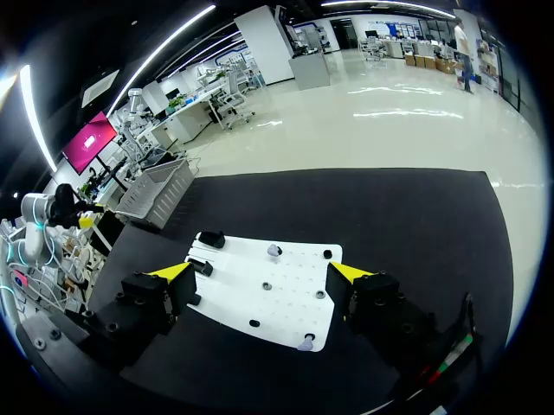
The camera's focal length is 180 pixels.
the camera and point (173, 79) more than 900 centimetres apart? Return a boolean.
false
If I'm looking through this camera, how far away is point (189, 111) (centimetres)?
334.7
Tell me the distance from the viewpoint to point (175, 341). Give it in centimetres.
23.0
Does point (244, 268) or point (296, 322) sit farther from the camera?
point (244, 268)
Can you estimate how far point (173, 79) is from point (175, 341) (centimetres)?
694.6
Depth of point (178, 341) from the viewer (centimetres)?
22.9
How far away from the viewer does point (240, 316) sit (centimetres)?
23.3
